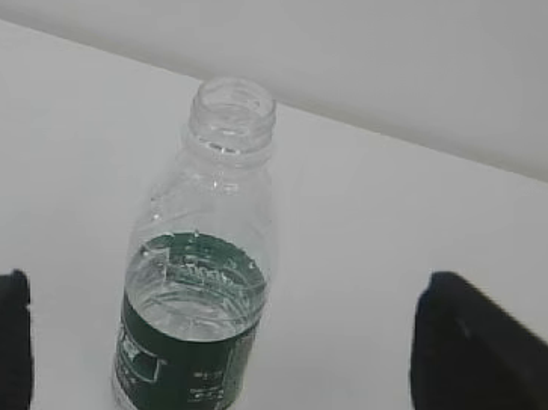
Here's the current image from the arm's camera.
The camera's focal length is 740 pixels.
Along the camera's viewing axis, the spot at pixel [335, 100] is five hundred eighty-three millimetres out.
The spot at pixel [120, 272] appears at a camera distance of four hundred ten millimetres.
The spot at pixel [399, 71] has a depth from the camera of five hundred fifty-six millimetres.
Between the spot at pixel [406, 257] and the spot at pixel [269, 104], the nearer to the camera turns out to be the spot at pixel [269, 104].
